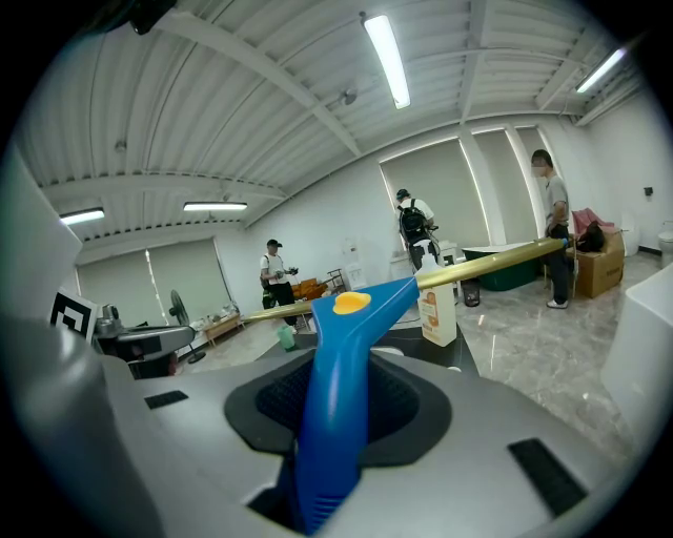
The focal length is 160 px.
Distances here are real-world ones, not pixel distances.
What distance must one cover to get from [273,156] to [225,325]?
13.148 ft

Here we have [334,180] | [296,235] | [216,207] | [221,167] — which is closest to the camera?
[221,167]

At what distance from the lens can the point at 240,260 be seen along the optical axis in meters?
4.320

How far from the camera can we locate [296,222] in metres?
3.811

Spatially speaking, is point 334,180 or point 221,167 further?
point 334,180

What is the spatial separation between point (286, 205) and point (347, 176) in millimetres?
1758

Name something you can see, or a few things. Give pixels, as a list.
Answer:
- blue handle (333,420)

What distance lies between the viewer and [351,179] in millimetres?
3032

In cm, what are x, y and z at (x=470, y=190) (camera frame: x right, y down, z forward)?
(230.4, -144.2, 221.9)

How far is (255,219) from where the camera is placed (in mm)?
4228

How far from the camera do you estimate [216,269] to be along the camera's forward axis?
3771 mm

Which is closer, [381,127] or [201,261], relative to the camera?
[381,127]

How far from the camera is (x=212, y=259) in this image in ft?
12.243

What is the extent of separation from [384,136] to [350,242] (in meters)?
2.090

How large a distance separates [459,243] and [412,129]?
86.56 inches

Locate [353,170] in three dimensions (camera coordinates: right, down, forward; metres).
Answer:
(0.243, -2.074, 2.971)

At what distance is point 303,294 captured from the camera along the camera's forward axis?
3706 mm

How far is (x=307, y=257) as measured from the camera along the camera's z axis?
3877mm
